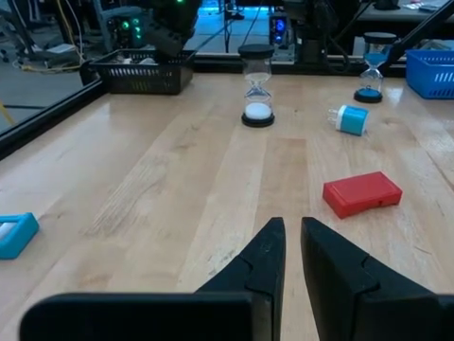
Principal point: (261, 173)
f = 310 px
[request] Output the position of the sand timer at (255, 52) minus the position of the fingertips, along camera axes x right, y down, z forward, in mm.
[reply] [-17, -165, 260]
